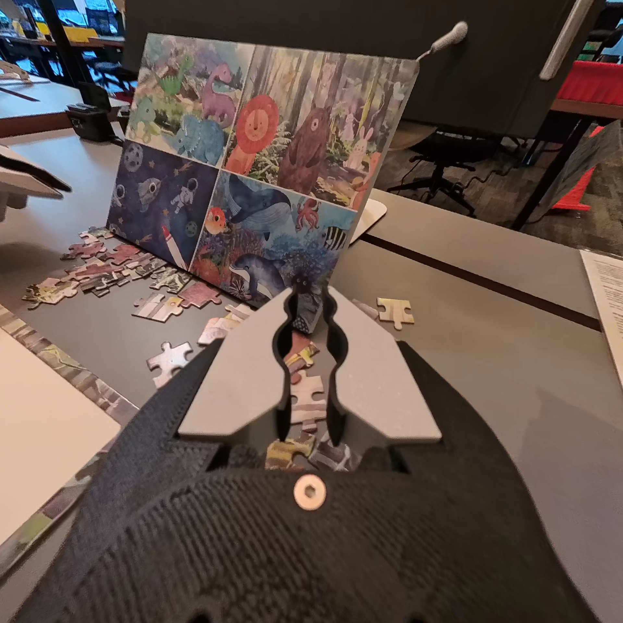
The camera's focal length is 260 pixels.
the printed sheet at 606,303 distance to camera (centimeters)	29
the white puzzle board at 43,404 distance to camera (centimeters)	18
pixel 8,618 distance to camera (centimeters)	12
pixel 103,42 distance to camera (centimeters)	223
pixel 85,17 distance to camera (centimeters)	366
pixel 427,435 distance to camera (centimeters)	6
